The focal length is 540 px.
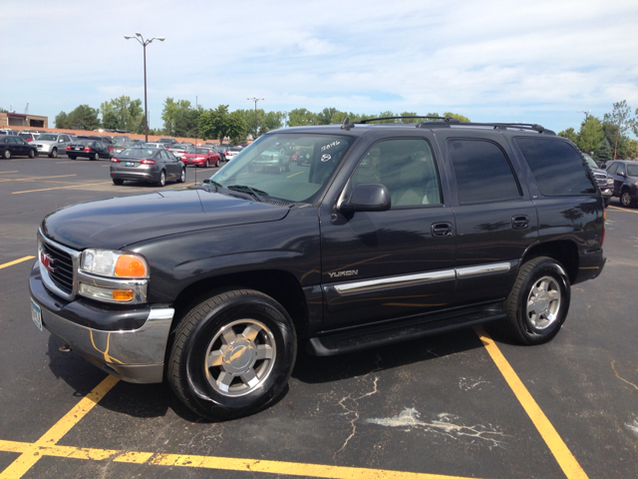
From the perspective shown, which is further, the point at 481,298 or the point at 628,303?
the point at 628,303

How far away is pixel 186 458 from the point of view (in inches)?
119

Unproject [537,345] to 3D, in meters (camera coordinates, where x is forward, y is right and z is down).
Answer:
(5.09, 2.06, 1.00)

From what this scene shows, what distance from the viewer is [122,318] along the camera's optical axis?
3.01m

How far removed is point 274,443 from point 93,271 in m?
1.46

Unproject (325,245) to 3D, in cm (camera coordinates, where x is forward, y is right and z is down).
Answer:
(361, 4, 4)

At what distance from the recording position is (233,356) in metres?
3.42

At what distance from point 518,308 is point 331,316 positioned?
1985mm

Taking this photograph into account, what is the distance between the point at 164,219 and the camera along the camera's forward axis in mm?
3344

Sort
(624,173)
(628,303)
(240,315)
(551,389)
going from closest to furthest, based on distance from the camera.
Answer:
(240,315) < (551,389) < (628,303) < (624,173)

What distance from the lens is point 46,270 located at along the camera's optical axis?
3.67 m

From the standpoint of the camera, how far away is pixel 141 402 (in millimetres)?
3650

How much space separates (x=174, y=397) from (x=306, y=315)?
1085mm

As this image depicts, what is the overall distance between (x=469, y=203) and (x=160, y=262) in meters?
2.52

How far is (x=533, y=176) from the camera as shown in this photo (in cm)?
493

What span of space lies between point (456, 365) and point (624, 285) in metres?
4.36

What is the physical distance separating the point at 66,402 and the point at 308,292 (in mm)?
1771

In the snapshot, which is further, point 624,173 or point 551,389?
point 624,173

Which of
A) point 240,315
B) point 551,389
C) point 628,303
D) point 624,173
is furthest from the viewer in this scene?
point 624,173

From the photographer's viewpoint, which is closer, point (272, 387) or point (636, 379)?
point (272, 387)

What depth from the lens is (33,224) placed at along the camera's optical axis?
34.8 ft

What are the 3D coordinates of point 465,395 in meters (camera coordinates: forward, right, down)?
(3.96, 1.07, 1.14)

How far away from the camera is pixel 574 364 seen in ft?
15.2
